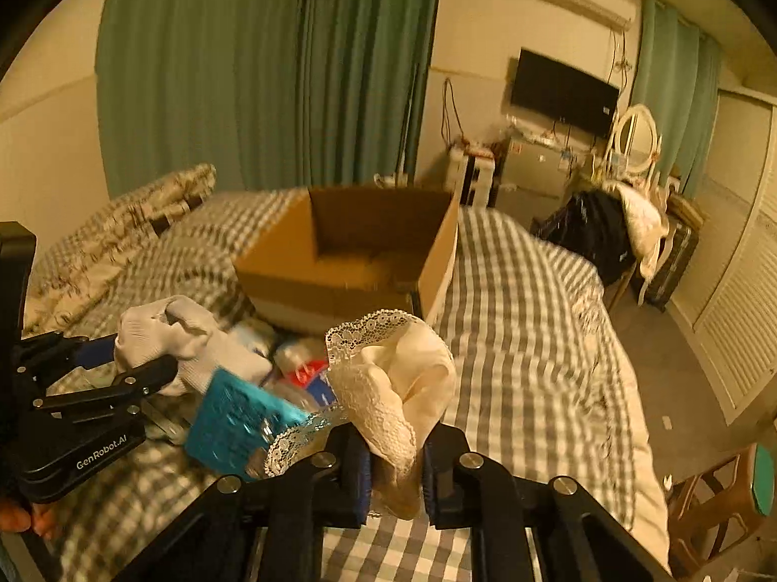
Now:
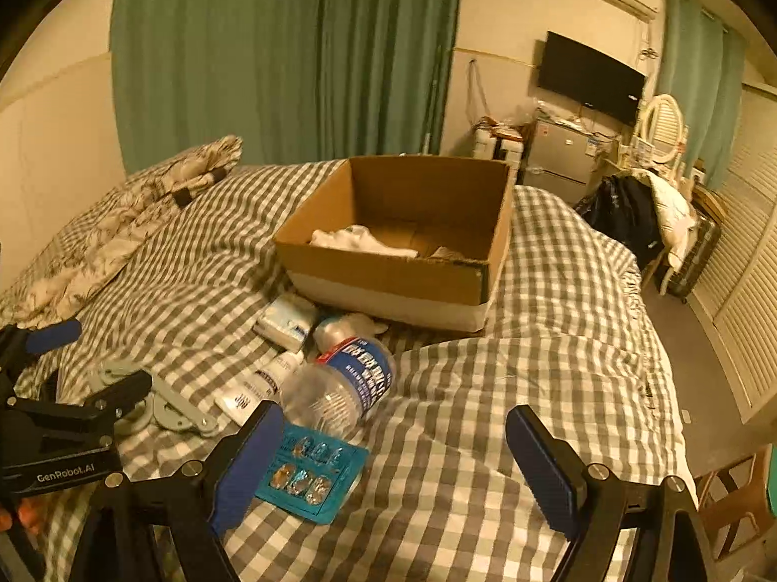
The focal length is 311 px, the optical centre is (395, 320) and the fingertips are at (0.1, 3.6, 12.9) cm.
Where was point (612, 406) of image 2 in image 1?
[542, 420]
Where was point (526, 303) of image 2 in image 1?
[468, 323]
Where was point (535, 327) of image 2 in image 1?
[474, 346]
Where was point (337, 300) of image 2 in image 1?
[292, 324]
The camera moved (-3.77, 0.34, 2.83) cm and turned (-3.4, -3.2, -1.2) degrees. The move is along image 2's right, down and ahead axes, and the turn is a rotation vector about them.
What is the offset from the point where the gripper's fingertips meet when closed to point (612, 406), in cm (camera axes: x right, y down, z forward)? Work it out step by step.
In image 1: (542, 420)
Lens distortion: too large to triangulate
Estimated depth ≈ 18.8 cm
Right of the camera ≈ 16.6 cm
Down from the camera ≈ 6.6 cm
From the fingertips = (right, down, depth) - fingertips = (16.6, 6.6, 18.8) - (0.1, 3.6, 12.9) = (16.5, 3.0, 5.9) cm
Between the fingers? no
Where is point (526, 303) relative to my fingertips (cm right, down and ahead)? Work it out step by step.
In image 1: (468, 323)
Lens distortion: too large to triangulate
Estimated depth ≈ 31.0 cm
Right of the camera ≈ 13.9 cm
Down from the camera ≈ -1.8 cm
From the fingertips = (right, down, depth) - fingertips = (13.9, -1.8, 31.0) - (0.1, 3.6, 12.9) = (13.8, -5.4, 18.1) cm
Between the fingers? no
